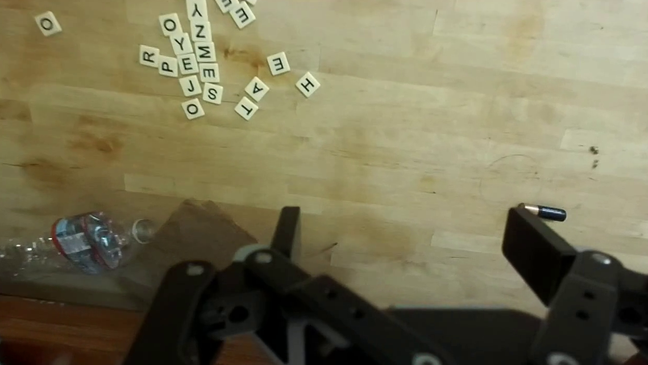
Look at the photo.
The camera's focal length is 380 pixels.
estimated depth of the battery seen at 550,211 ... 0.423 m
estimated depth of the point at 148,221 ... 0.455 m
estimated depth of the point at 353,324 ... 0.081 m
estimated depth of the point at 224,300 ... 0.110 m
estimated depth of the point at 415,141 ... 0.406 m
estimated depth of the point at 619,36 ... 0.349 m
